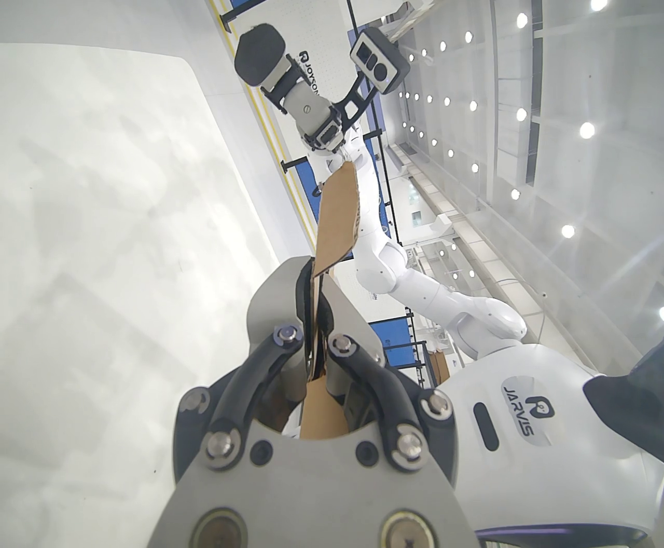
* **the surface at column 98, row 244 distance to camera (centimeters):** 26.5
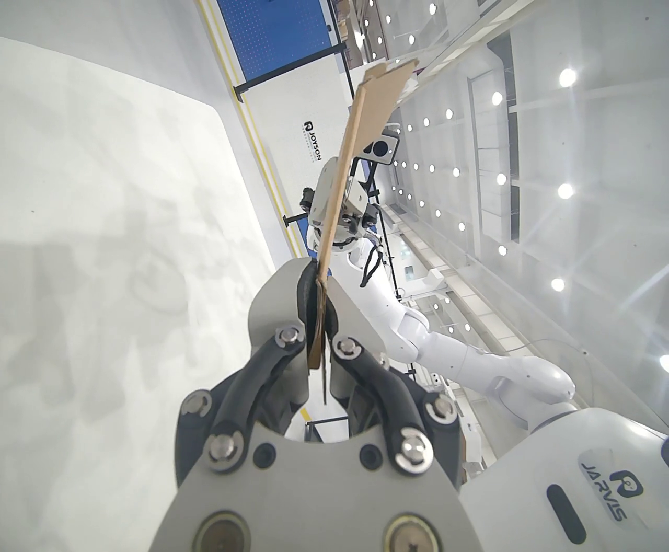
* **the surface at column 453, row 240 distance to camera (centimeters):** 617.5
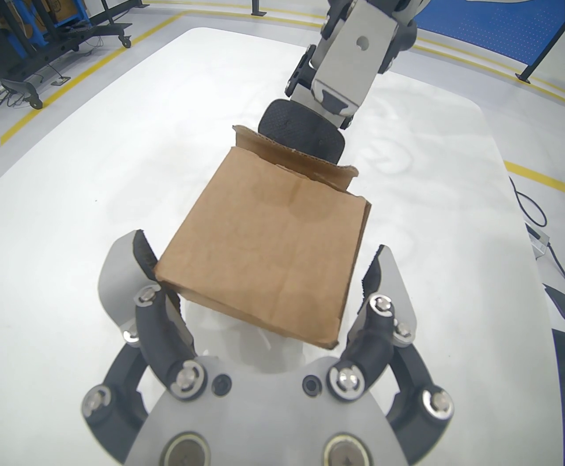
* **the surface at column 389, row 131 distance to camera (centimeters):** 29.2
